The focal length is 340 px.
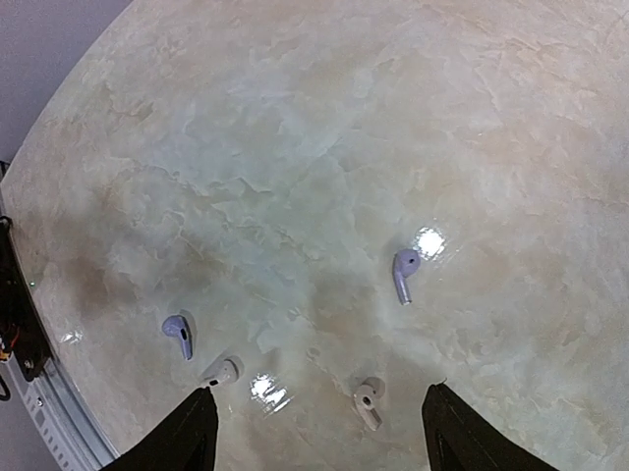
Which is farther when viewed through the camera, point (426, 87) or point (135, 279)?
point (135, 279)

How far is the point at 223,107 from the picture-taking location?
0.780 feet

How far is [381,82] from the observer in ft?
0.698

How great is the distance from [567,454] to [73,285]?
43.0cm

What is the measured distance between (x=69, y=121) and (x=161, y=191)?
0.183 meters

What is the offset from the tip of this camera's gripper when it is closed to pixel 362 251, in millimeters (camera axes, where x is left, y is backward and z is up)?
(-27, -110, 42)

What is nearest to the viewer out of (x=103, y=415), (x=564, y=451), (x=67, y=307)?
(x=564, y=451)

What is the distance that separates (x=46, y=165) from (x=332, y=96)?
1.055ft

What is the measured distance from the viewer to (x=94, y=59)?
29.2cm

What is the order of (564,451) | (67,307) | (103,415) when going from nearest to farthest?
1. (564,451)
2. (103,415)
3. (67,307)

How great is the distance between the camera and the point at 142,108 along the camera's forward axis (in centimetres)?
25.9

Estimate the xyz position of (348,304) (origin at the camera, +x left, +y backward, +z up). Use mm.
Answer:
(-20, -201, -43)

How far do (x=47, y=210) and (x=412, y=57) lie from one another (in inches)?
14.71

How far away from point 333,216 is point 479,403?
6.01 inches

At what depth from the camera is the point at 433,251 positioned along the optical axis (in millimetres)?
193

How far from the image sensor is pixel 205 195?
231mm

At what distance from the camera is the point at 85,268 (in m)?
0.252

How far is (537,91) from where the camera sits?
0.188m

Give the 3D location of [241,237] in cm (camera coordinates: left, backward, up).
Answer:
(5.0, -22.1, -0.2)

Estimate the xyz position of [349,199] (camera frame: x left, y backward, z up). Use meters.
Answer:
(-0.021, -0.208, 0.022)

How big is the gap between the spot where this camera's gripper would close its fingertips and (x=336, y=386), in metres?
0.112

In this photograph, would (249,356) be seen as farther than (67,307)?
No

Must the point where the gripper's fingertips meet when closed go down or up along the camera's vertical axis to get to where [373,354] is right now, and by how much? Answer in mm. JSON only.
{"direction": "down", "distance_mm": 21}

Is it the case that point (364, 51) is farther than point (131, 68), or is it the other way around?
point (131, 68)

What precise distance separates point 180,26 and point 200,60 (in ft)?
0.210

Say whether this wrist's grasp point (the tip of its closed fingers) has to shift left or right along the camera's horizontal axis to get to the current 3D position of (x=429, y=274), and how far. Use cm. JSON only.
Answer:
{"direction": "right", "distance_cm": 6.7}

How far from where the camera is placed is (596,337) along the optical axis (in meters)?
0.161
